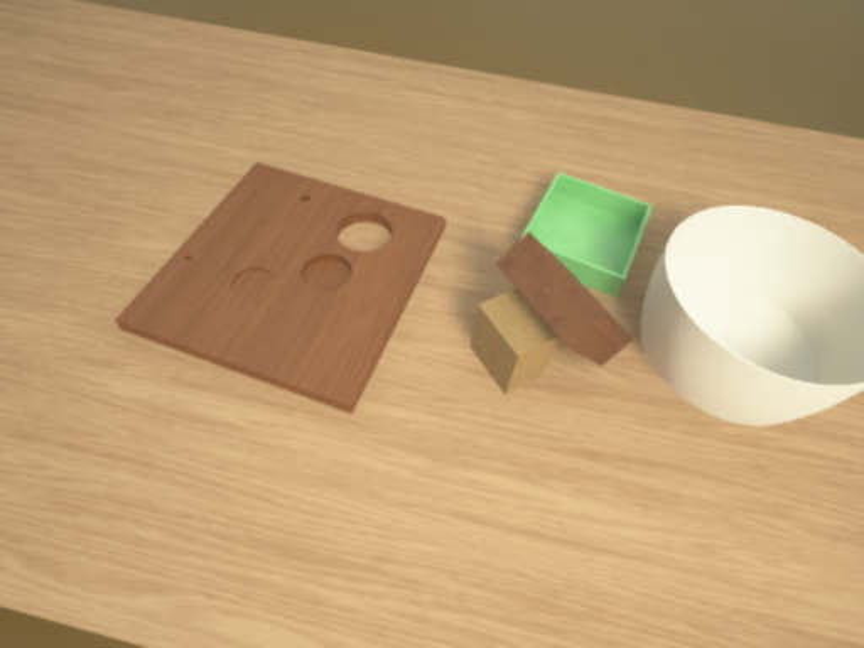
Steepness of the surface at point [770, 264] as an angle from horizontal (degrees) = 81
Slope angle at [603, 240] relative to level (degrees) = 0
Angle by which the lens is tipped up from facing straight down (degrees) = 36
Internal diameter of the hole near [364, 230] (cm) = 4.8
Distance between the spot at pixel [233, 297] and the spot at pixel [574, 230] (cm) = 30.0
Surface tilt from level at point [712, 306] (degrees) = 0
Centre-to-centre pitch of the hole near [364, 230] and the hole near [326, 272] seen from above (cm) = 5.5
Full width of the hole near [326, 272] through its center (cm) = 4.0
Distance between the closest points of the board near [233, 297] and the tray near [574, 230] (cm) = 6.9
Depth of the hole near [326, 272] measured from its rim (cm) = 0.8
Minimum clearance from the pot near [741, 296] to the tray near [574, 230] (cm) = 1.8
